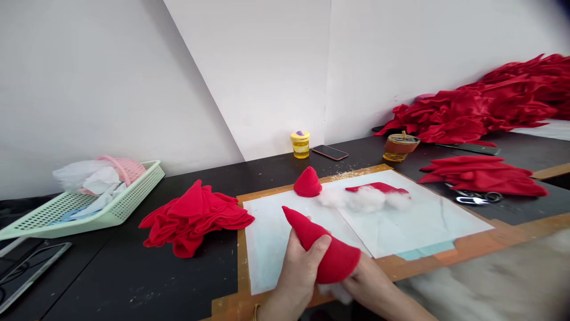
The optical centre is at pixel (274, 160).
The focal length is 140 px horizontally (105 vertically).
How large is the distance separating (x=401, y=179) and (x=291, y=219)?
423 millimetres

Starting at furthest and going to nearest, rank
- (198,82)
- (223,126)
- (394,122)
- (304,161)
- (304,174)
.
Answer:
1. (394,122)
2. (304,161)
3. (223,126)
4. (198,82)
5. (304,174)

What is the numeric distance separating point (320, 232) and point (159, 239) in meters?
0.341

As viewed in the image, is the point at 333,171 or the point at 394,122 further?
the point at 394,122

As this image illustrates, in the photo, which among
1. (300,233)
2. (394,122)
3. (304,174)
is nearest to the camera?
(300,233)

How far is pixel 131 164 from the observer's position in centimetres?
53.8

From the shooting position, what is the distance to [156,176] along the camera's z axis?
24.41 inches

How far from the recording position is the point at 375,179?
1.522 ft

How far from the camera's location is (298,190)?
0.440 m

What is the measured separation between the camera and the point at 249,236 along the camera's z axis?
355 mm

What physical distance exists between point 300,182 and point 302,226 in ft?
0.586

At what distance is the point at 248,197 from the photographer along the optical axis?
48.2 centimetres

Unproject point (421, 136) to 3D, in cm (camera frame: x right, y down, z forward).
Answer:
(62.5, -13.7, 59.6)

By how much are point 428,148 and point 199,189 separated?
0.910 metres

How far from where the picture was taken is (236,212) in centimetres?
38.1

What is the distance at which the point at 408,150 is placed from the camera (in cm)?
49.8

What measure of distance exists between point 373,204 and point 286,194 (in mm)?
238

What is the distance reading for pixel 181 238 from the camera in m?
0.328

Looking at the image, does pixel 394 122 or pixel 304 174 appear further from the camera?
pixel 394 122

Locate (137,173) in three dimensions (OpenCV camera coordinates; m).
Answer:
(-0.530, 0.070, 0.538)

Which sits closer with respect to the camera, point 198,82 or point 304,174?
point 304,174

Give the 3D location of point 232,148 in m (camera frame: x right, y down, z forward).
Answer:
(-0.201, -0.075, 0.655)

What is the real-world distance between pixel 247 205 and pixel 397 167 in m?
0.562
